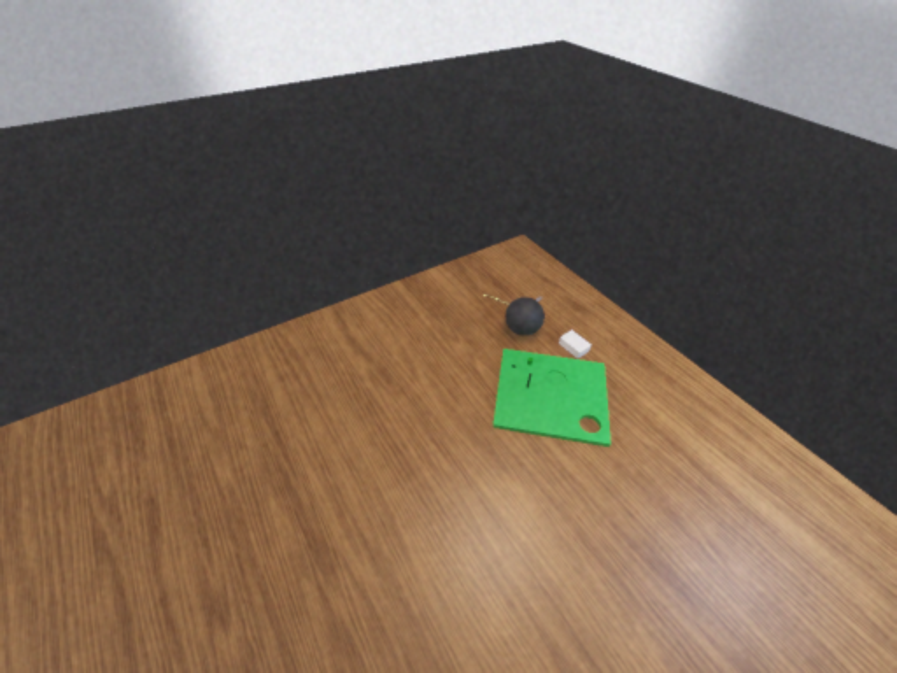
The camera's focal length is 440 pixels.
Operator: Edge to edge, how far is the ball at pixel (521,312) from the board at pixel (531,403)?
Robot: 3.0 centimeters
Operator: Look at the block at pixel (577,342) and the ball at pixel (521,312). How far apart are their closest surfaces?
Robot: 3.6 centimeters
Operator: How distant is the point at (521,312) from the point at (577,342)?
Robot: 10.9 centimeters
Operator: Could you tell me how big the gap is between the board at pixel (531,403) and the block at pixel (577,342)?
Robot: 1.0 centimeters
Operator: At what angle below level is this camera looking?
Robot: 46 degrees
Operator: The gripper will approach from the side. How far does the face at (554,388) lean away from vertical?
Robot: 85 degrees
